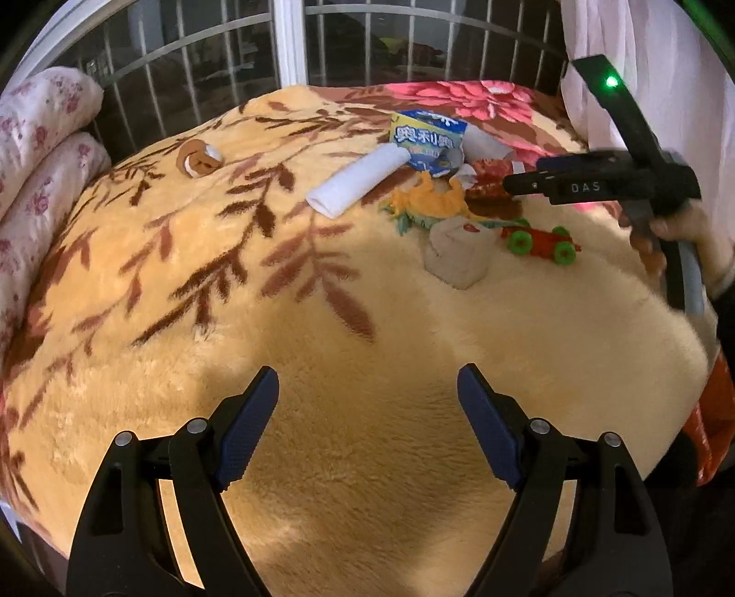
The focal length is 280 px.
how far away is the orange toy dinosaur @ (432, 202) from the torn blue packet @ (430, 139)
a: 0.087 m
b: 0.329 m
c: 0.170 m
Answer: a: 0.087 m
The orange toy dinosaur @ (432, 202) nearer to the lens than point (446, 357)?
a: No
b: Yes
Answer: a: No
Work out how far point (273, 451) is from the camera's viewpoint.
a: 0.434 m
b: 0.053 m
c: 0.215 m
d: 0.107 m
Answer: d: 0.107 m
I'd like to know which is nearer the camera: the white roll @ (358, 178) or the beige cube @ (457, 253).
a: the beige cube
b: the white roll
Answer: a: the beige cube
